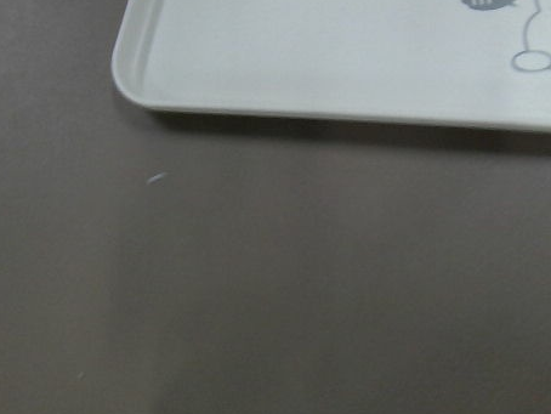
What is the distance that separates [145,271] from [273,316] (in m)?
0.074

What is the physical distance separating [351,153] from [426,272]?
0.235ft

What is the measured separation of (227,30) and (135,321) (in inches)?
6.72

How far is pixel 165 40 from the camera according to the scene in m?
0.337

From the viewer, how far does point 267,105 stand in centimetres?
30.5

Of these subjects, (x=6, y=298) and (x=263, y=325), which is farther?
(x=6, y=298)

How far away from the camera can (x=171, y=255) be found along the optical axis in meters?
0.294

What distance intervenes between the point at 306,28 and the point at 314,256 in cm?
13.1

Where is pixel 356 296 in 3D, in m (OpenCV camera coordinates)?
(0.038, 0.042, 0.263)

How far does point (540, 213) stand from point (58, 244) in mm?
249

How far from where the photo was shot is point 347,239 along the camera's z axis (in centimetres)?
27.3

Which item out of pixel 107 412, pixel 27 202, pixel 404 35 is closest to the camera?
pixel 107 412

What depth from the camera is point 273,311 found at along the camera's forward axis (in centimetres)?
27.1

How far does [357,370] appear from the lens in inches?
9.93

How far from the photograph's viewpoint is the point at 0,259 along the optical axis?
320 millimetres

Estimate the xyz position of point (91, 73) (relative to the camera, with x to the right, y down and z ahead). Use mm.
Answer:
(-111, -81, 345)

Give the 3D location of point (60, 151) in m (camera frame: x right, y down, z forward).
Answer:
(-0.125, -0.032, 0.333)

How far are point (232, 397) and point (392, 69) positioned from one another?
0.184m

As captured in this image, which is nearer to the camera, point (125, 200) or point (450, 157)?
point (450, 157)

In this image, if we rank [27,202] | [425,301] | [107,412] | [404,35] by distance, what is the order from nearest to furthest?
1. [425,301]
2. [107,412]
3. [404,35]
4. [27,202]

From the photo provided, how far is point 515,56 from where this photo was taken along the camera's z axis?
27.9cm

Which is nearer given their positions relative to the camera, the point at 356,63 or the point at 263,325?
the point at 263,325

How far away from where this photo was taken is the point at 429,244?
26.2cm
